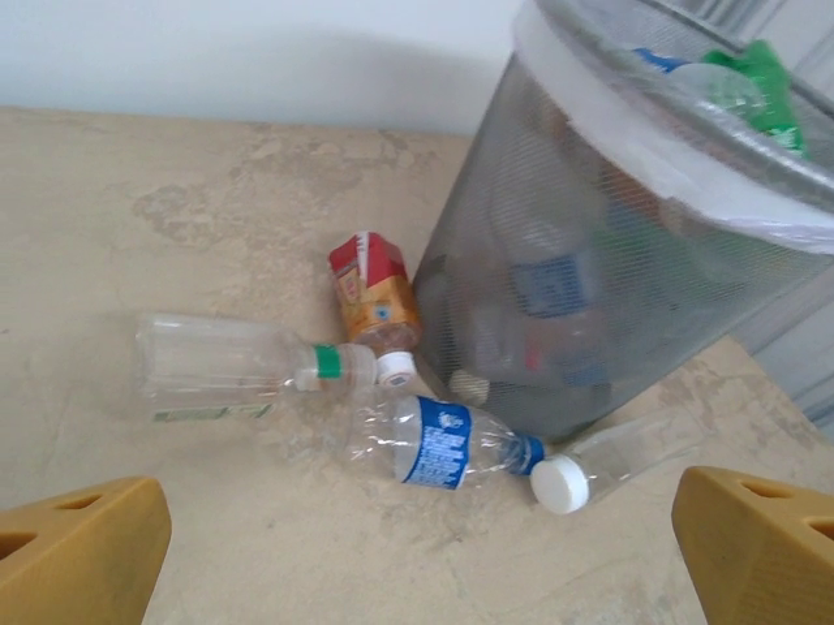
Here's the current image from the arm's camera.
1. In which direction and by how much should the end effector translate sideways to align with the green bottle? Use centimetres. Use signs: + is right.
+22
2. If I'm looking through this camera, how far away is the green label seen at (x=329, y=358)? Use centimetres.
36
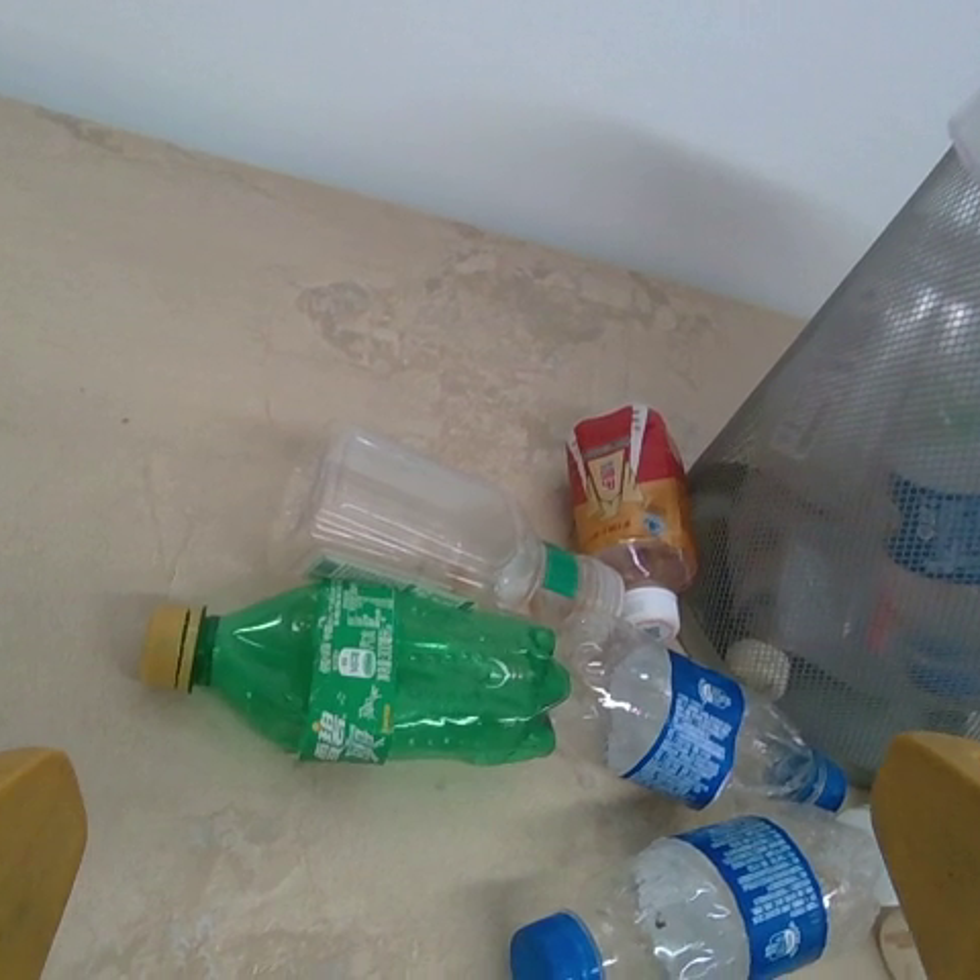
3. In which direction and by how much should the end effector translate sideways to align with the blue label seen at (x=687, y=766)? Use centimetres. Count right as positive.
+9
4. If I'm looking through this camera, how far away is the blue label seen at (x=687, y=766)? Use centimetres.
34
